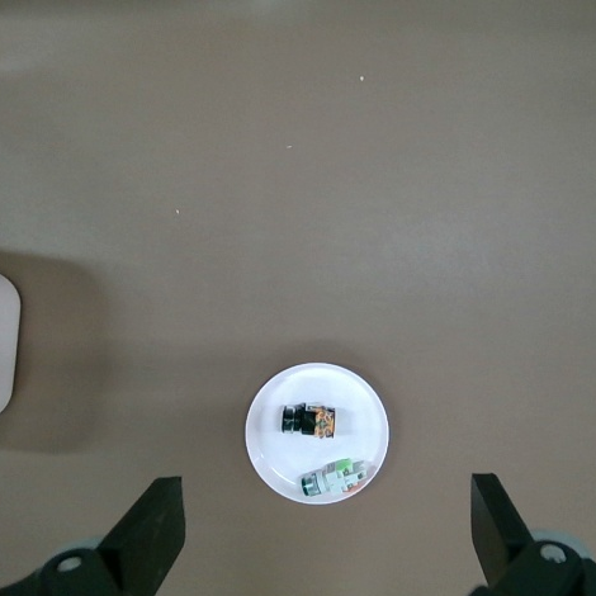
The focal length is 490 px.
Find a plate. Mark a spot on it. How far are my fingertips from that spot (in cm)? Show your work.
Where the fingertips would meet: pixel (326, 485), depth ≈ 16.4 cm
Plate: pixel (282, 457), depth ≈ 64.5 cm
Ahead = object depth - fingertip depth = 64.5 - 16.4 = 48.1 cm
Right of the fingertips ≈ -9.0 cm
Down from the fingertips ≈ 13.9 cm
Straight-line distance = √(ahead² + right² + down²) = √(48.1² + (-9.0)² + 13.9²) = 50.9 cm
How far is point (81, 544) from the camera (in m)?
0.649
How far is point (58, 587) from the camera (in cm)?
9.7
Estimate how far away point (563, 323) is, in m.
0.642
